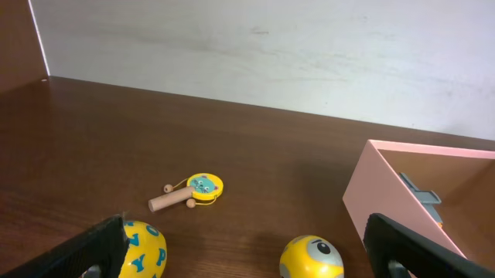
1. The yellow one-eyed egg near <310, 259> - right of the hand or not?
yes
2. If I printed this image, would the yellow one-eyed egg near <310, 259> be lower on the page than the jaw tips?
yes
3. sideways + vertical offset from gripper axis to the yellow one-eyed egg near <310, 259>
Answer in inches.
right by 2.1 inches / down by 4.5 inches
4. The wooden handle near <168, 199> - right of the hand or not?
no
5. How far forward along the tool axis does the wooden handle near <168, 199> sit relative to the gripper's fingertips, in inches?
6.8 inches
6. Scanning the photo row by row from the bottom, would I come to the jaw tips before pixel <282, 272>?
no
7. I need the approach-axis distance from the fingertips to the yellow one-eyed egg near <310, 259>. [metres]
0.078 metres
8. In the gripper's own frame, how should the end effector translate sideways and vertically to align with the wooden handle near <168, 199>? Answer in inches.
left by 3.8 inches / down by 5.1 inches
